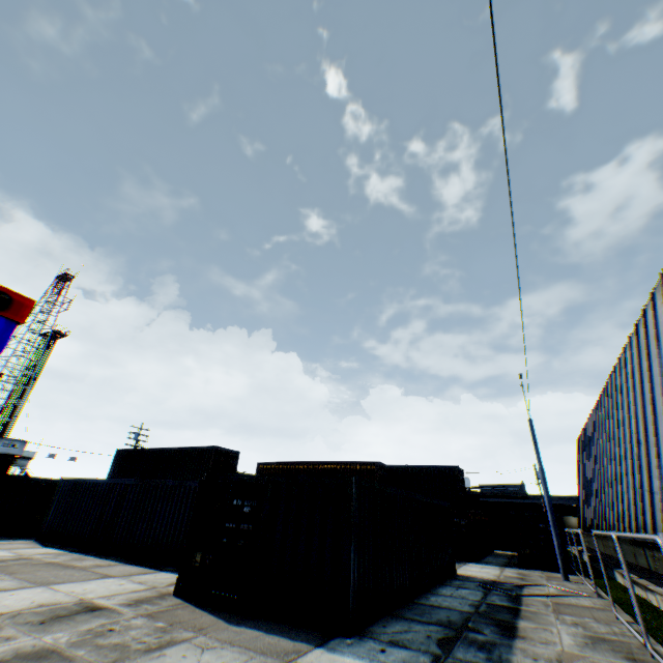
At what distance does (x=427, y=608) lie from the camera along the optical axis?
30.3 feet

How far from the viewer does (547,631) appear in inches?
313

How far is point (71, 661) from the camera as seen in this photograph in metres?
4.95

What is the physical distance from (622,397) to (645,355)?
5.76 meters

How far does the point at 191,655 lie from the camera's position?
5418mm

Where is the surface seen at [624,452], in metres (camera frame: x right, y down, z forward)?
(15.73, 6.48, 17.81)

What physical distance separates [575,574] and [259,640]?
20.7 m

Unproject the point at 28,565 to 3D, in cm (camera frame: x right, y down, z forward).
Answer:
(-1027, 792, 1123)

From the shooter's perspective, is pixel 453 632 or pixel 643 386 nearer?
pixel 453 632

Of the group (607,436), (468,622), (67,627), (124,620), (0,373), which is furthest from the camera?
(607,436)

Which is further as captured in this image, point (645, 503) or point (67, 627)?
point (645, 503)

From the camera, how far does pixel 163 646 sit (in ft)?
18.6

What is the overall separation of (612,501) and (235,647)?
24287 mm

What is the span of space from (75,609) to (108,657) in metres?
3.07

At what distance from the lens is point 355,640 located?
6531 millimetres

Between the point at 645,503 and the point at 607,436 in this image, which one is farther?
the point at 607,436

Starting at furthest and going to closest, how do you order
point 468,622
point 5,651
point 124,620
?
point 468,622
point 124,620
point 5,651

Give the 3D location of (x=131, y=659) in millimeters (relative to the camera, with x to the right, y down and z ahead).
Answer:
(-3108, 5084, 5141)

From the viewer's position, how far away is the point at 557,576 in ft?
56.1

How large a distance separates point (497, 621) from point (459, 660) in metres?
3.59

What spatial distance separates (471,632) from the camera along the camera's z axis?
750 centimetres

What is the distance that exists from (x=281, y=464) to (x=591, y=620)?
24.6 metres

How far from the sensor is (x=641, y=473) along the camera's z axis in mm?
14977
